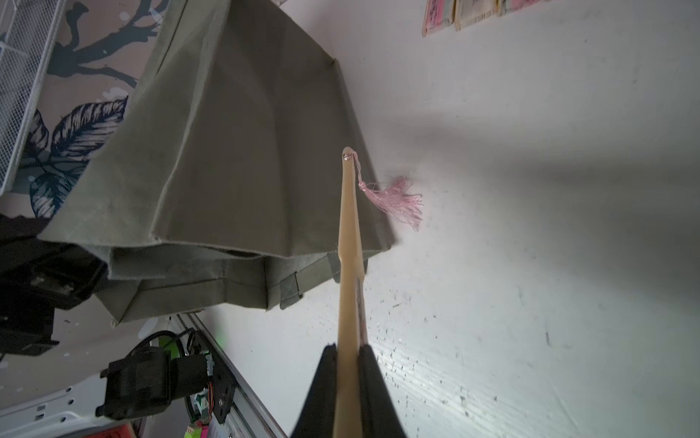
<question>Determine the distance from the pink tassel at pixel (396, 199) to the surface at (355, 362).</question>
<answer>21 cm.</answer>
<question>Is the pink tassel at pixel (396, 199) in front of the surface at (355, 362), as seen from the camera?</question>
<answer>No.</answer>
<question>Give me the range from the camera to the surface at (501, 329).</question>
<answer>20 cm.</answer>
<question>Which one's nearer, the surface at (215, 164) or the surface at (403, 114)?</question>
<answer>The surface at (215, 164).</answer>
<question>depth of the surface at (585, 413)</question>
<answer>16 cm.</answer>
